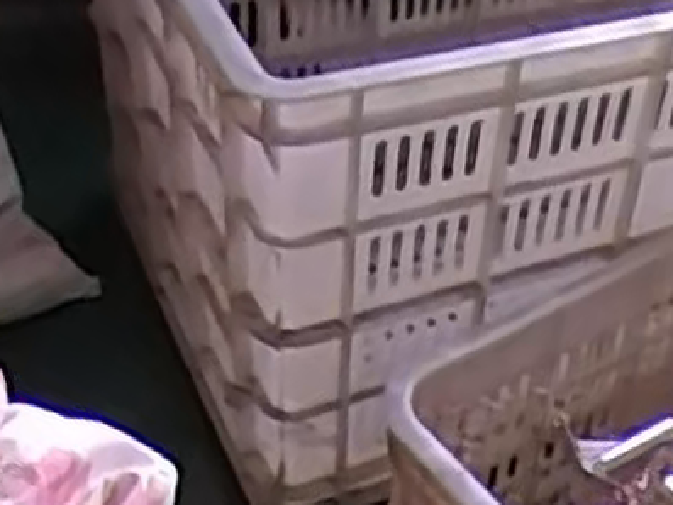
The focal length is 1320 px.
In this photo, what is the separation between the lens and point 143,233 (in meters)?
1.16

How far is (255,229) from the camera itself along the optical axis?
2.697 ft

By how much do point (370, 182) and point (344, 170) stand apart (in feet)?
0.10

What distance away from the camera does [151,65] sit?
967 millimetres

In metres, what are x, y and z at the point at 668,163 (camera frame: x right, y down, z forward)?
(0.228, -0.062, 0.892)

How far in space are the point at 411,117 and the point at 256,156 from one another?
3.59 inches

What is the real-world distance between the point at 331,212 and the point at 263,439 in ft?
0.71

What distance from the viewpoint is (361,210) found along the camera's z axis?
0.81 m

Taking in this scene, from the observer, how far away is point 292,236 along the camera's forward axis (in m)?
0.80

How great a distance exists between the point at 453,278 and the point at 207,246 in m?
0.18

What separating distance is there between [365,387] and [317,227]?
0.520 feet

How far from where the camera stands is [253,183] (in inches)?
31.19

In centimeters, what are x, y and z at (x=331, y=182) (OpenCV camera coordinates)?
(-0.2, -4.1, 77.8)

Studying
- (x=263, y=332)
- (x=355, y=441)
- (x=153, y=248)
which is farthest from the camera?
(x=153, y=248)

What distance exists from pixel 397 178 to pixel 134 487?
0.48m

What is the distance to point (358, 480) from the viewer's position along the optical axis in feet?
3.21

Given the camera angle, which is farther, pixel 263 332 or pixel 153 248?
pixel 153 248

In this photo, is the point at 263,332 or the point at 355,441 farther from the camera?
the point at 355,441

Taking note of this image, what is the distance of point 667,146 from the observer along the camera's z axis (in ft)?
2.90

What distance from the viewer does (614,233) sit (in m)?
0.92

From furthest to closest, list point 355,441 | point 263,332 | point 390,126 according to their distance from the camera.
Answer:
1. point 355,441
2. point 263,332
3. point 390,126

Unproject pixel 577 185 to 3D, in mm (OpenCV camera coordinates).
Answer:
(159, -44, 865)

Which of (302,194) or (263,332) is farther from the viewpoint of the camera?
(263,332)
